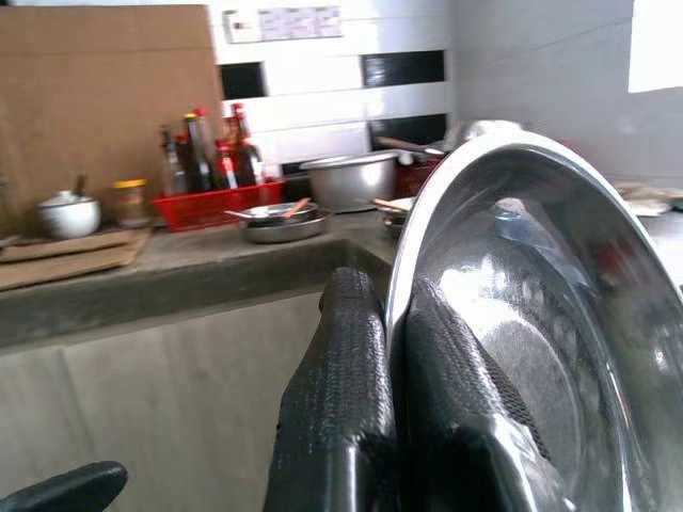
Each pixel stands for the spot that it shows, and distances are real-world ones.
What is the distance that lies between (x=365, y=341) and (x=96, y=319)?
2.408 ft

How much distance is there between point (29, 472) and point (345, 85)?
3.653 feet

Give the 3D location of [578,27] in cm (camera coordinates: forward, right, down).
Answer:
(85.8, 46.9, -44.6)

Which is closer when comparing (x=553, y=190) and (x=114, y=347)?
(x=553, y=190)

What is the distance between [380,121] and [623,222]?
3.846ft

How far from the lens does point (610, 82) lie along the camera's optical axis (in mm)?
824

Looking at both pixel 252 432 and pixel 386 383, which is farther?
pixel 252 432

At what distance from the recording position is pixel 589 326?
179 millimetres

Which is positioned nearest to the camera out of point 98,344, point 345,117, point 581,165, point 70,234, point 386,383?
point 386,383

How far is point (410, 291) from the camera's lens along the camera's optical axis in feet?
0.278

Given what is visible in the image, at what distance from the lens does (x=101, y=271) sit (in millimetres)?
718

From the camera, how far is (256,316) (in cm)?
74.5

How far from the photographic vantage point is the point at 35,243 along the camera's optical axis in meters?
1.038

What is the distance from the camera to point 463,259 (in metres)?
0.149

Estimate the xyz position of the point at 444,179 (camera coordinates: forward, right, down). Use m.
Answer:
(0.103, 0.024, -0.017)

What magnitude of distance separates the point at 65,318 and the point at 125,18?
77.5 cm

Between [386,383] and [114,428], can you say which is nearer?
[386,383]

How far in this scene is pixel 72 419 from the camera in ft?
2.340

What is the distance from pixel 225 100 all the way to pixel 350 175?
0.468 meters

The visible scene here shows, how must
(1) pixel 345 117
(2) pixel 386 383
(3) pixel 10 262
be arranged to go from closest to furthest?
(2) pixel 386 383 → (3) pixel 10 262 → (1) pixel 345 117

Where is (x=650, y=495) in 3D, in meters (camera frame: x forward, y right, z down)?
(0.157, 0.111, 0.088)

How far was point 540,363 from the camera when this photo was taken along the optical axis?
164 mm

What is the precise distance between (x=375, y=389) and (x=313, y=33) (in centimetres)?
127.4
